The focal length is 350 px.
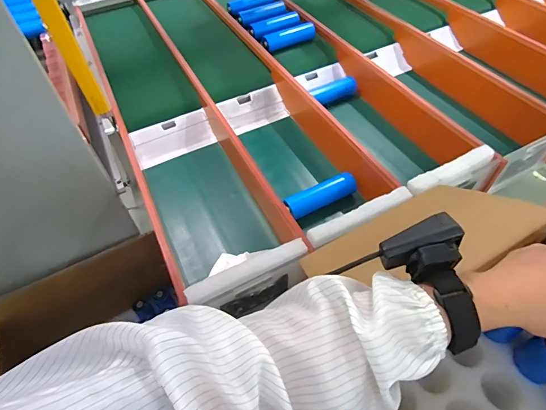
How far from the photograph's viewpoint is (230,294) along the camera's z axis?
450 mm

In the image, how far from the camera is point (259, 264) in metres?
0.454

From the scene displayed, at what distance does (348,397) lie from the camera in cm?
25.3

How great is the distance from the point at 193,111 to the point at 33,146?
1.126 feet

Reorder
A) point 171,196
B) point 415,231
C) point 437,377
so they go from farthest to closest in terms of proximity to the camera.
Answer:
point 171,196 > point 437,377 > point 415,231

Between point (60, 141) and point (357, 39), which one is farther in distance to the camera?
point (357, 39)

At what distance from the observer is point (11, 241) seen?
22.91 inches

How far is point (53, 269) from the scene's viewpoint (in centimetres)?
66.6

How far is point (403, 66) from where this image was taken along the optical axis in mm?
888

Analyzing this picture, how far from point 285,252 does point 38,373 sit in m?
0.291

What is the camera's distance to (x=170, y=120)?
2.426 feet

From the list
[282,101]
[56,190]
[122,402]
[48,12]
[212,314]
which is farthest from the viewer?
[282,101]

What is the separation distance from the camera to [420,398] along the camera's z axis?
392mm

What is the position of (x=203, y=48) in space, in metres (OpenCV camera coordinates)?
(-0.182, -0.412, 0.900)

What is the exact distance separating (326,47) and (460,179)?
19.43 inches

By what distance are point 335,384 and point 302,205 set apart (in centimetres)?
37.2

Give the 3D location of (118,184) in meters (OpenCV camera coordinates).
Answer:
(-0.375, -0.052, 0.843)

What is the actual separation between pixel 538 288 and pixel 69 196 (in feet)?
2.064

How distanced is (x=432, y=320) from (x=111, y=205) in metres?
0.565

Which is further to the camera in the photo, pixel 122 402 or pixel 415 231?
pixel 415 231

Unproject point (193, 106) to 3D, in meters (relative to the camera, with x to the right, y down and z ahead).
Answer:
(-0.173, -0.216, 0.751)

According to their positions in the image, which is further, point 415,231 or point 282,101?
point 282,101

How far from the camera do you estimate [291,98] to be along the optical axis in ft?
2.581
